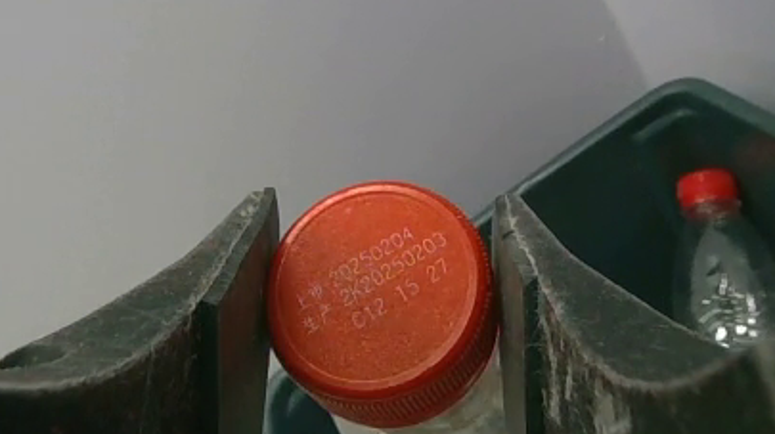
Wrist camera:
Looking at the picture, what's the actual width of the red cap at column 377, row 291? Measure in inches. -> 1.4 inches
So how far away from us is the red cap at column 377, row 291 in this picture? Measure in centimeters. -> 11.9 centimeters
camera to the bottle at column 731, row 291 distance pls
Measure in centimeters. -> 39.8 centimeters
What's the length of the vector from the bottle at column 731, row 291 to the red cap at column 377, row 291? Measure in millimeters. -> 334 millimeters
